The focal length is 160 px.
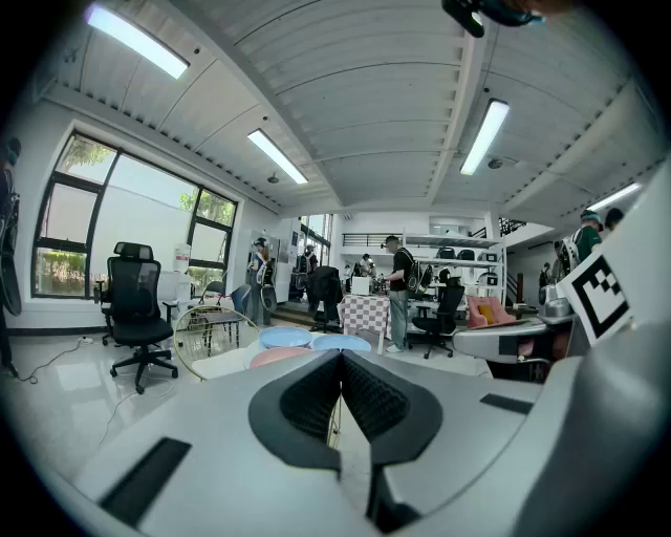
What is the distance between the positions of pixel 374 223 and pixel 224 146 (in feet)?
15.947

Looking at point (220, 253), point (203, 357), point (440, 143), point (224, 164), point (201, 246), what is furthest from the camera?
point (220, 253)

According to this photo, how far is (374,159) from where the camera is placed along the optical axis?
6.769 ft

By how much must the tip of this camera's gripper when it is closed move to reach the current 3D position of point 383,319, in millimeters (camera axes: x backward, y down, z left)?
(-1732, 545, -558)

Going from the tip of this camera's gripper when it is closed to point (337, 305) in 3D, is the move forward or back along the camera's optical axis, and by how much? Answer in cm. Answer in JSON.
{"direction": "forward", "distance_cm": 216.5}

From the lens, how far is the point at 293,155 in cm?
204.1

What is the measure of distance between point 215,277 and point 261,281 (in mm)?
1218

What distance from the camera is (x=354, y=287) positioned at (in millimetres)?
2148

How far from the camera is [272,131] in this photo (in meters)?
1.550

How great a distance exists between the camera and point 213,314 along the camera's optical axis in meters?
1.573

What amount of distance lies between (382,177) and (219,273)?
143.71 inches

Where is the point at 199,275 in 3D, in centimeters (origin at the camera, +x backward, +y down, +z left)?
(-243.4, 9.0, 258.8)

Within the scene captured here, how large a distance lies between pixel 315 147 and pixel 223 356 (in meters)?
2.569

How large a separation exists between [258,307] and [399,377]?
2934 millimetres

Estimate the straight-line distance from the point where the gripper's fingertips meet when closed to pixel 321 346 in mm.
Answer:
647

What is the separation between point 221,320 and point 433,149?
3.217 meters

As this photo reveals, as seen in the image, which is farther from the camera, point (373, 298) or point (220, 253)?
point (220, 253)

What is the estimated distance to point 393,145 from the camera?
1732 mm

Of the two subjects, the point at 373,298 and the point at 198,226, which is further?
the point at 198,226

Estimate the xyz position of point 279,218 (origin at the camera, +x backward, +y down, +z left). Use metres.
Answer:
(-3.992, -1.396, 1.542)

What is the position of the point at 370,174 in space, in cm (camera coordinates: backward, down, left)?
(-242.0, -163.8, -57.6)

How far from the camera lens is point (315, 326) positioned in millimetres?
2597

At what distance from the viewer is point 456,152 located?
61.67 inches

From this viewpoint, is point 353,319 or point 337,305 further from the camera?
point 337,305

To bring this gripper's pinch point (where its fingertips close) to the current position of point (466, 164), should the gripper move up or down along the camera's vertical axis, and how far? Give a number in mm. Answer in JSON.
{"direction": "up", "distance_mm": 1346}

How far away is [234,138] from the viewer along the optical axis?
1582 millimetres

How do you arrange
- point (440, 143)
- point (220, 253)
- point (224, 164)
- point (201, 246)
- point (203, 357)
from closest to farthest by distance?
point (203, 357)
point (440, 143)
point (224, 164)
point (201, 246)
point (220, 253)
